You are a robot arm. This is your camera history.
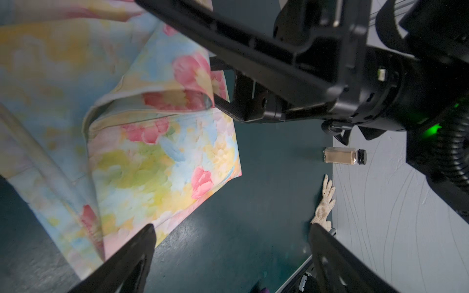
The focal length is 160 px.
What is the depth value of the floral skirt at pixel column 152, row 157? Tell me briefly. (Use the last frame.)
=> The depth is 15.4 centimeters.
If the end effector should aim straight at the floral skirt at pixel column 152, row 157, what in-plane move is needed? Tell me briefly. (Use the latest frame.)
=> It needs 7.3 centimeters to the left and 0.7 centimeters up.
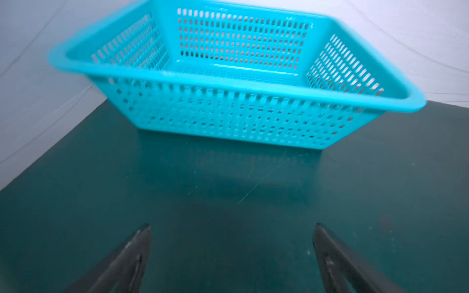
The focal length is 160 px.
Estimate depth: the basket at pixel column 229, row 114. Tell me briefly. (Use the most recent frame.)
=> That's 18.5 centimeters.
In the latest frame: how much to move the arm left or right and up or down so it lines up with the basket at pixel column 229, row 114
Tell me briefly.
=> About 0.1 centimeters to the left and 3.1 centimeters up.
